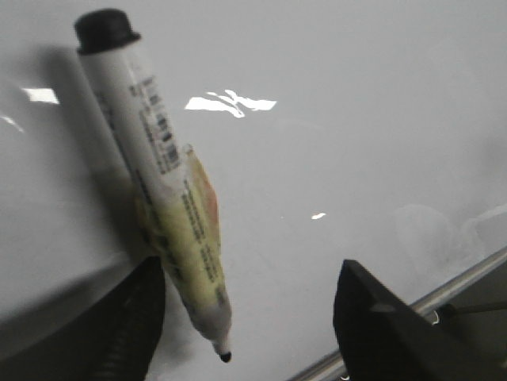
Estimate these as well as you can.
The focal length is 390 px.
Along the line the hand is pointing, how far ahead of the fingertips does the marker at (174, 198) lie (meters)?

The along-axis distance from the fingertips to the marker at (174, 198) works out to 0.005 meters.

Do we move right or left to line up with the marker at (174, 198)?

The side of the gripper that the marker at (174, 198) is on is the left.

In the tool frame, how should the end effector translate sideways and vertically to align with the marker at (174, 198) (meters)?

To center the marker at (174, 198) on the tool axis, the gripper moves 0.022 meters left and 0.026 meters up.

